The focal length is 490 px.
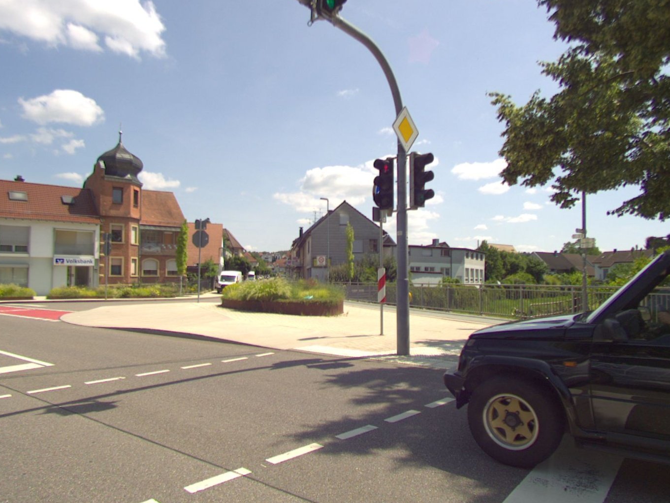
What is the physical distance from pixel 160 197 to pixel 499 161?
46290 mm

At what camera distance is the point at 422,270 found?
66.9 m

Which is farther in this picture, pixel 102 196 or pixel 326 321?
pixel 102 196

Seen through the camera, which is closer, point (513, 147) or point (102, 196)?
point (513, 147)

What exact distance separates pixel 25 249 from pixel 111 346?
34089mm

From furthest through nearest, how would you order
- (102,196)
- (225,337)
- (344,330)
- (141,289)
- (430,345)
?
(102,196), (141,289), (344,330), (225,337), (430,345)

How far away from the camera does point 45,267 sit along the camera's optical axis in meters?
38.4

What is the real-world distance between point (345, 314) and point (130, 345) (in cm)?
1008

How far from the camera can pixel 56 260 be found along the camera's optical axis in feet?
126

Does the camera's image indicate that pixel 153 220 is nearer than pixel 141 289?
No

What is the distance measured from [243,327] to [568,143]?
26.2 feet

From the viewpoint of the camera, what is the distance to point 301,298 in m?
17.4

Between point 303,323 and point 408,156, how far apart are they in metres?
6.58

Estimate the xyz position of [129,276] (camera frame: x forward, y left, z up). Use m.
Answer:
(42.33, 18.18, -2.13)

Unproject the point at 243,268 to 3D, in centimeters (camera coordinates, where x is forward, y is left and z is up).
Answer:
(7278, 1381, -256)

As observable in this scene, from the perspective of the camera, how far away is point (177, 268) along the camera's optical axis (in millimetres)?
42664

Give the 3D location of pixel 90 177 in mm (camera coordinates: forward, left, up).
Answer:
(44039, 22566, 6659)

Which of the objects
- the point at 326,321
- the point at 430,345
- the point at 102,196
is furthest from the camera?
the point at 102,196

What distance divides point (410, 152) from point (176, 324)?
8.06 meters

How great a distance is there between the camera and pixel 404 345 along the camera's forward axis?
9.62 metres

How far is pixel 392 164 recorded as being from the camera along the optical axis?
8706mm

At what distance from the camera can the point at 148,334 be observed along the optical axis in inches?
455

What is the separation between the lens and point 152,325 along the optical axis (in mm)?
13215
